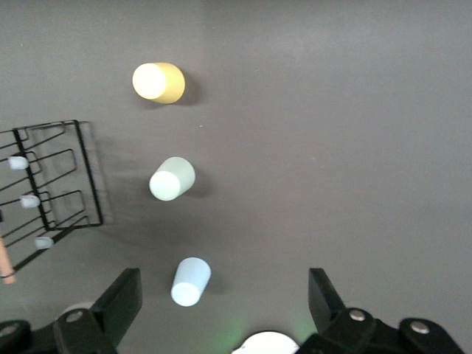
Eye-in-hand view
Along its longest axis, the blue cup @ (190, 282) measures 10 cm.
